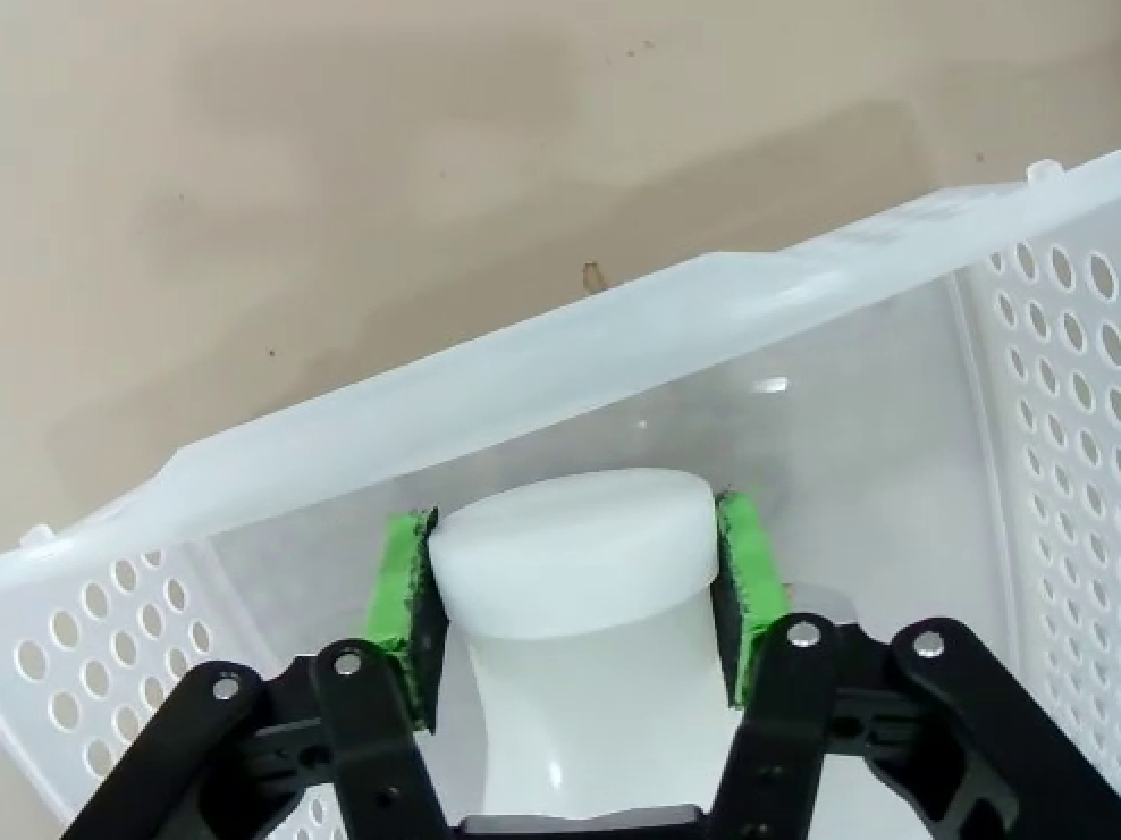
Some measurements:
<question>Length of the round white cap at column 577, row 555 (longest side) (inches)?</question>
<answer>Around 1.9 inches long.</answer>
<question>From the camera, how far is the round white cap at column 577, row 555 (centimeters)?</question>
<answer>Looks like 12.6 centimeters.</answer>
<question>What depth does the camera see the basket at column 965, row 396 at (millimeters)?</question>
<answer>That's 163 millimeters.</answer>
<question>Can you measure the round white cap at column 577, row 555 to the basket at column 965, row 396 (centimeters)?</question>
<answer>Close to 9.7 centimeters.</answer>
